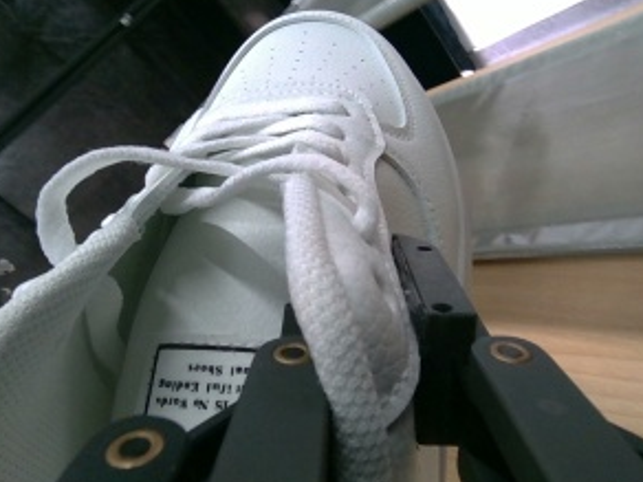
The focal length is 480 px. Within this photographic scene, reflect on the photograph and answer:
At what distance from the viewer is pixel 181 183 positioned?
0.463 ft

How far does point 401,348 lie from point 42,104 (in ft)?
4.36

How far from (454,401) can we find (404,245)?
39 millimetres

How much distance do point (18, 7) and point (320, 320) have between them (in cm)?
144.2

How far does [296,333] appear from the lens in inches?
3.43

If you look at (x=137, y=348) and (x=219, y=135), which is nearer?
(x=137, y=348)

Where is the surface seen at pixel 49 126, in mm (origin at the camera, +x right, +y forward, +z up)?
(-677, 1200, 285)

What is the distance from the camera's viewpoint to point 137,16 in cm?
129.2

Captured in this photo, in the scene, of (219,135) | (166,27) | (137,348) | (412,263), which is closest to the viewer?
(412,263)

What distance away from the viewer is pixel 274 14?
5.287 feet

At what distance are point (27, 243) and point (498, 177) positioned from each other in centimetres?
116.0

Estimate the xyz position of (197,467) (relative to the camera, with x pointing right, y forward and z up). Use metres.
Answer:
(-0.016, 0.061, -0.029)

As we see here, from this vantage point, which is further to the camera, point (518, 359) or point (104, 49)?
point (104, 49)

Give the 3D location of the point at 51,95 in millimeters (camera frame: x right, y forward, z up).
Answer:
(-658, 1177, 354)

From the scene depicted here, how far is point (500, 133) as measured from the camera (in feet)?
1.49

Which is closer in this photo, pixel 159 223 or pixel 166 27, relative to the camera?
pixel 159 223

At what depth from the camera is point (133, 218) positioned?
11.1 cm

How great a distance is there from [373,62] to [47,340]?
156mm

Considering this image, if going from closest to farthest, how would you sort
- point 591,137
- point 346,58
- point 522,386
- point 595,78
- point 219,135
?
point 522,386, point 219,135, point 346,58, point 591,137, point 595,78

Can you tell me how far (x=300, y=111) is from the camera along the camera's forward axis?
160mm

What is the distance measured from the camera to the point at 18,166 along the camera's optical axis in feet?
3.83

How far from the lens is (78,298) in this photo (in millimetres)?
90

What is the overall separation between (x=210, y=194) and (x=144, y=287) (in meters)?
0.04
